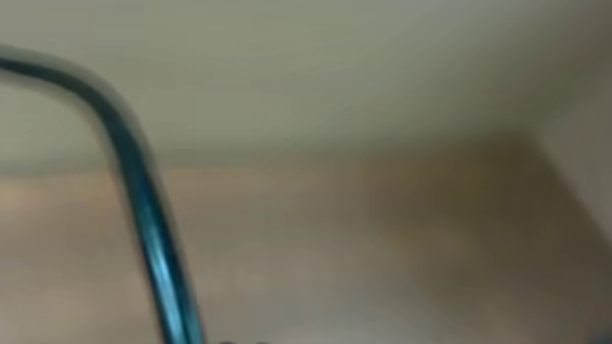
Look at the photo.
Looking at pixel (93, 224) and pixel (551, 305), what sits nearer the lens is pixel (93, 224).
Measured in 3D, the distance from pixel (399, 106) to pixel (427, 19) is 16cm.
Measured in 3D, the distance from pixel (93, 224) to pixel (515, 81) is 69cm.
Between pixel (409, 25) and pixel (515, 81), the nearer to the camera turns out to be pixel (409, 25).
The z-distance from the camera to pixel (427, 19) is 67cm.
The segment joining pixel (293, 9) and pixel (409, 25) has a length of 17cm.
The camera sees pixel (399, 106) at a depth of 80cm.
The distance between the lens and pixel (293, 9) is 56cm.
